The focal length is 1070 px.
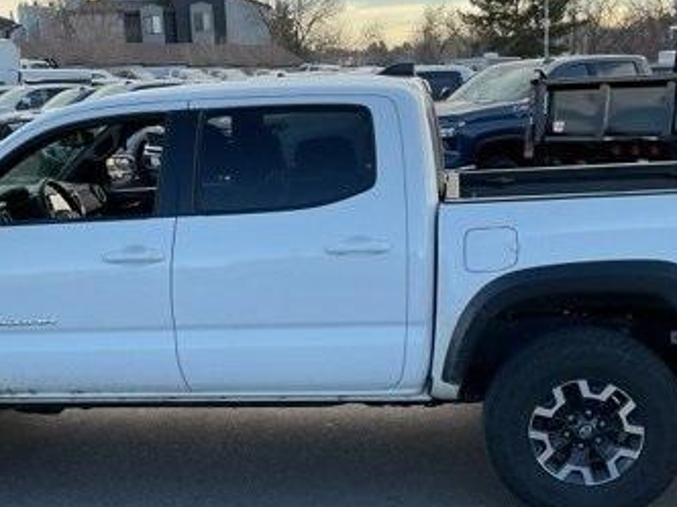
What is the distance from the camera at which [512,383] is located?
4463mm

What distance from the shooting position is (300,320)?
4508 mm

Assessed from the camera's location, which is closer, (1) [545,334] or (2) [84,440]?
(1) [545,334]

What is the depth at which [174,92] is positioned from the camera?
482cm

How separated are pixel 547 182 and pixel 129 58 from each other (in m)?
64.8

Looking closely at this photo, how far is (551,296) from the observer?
4.39 meters

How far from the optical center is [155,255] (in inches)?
179

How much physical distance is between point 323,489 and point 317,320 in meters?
0.92

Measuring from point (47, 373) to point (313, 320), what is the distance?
3.90 ft

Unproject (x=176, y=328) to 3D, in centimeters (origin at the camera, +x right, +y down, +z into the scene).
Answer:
(-69, 32, 455)

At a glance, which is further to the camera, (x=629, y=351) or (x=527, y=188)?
(x=527, y=188)

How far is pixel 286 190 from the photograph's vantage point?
4600 millimetres

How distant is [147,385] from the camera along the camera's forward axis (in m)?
4.61

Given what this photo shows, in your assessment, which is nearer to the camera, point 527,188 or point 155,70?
point 527,188

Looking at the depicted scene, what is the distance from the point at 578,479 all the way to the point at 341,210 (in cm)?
150

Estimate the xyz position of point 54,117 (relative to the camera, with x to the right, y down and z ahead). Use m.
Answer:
(-1.27, -0.61, 4.77)

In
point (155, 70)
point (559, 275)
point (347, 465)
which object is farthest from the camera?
point (155, 70)

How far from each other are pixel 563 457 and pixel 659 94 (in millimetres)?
5478

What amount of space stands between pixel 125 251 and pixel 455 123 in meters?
7.76

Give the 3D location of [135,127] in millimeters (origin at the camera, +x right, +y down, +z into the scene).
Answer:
(-941, -584, 4989)

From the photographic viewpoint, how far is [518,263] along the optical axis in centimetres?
438

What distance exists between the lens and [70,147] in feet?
17.0

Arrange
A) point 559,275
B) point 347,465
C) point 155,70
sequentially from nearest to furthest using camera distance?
1. point 559,275
2. point 347,465
3. point 155,70
